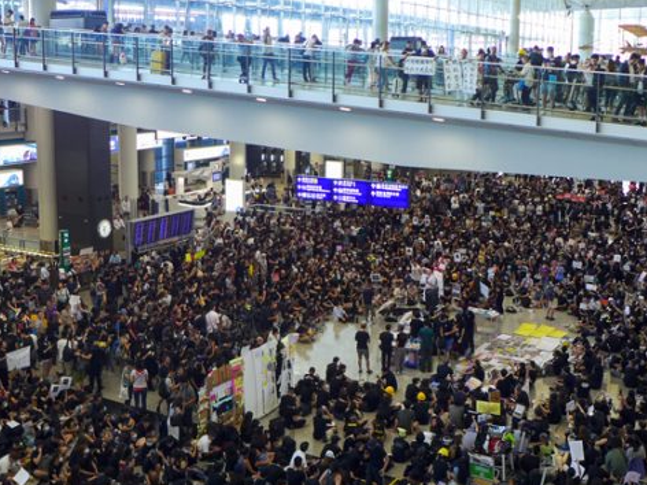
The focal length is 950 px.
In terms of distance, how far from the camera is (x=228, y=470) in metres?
13.3

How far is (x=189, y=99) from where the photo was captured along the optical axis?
21433 mm

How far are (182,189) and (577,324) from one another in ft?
76.9

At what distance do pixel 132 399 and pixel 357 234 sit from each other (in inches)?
507

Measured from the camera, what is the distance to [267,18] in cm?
3874

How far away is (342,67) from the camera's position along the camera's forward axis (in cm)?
1869

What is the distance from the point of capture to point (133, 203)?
3469 cm

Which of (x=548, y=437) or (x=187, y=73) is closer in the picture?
(x=548, y=437)

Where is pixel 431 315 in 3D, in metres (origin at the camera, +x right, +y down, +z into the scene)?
(2.35, 1.60, 20.64)

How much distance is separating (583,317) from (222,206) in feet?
64.1

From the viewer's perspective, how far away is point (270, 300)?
21.7m

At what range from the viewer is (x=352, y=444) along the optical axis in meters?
13.8

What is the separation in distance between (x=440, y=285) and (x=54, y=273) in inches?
390

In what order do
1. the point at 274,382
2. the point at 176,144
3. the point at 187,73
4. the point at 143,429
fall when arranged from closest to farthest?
the point at 143,429 → the point at 274,382 → the point at 187,73 → the point at 176,144

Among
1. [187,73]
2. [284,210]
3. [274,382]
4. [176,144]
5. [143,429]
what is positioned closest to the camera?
[143,429]

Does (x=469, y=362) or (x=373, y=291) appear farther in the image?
(x=373, y=291)

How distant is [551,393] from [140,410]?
281 inches

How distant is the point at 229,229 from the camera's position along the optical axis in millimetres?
29355

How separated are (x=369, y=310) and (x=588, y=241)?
27.3ft

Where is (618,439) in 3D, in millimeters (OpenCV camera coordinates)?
(4228, 2815, 13503)

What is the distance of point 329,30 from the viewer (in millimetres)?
42124

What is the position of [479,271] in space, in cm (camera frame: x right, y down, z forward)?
(398, 75, 2418)

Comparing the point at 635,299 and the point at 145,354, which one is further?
the point at 635,299
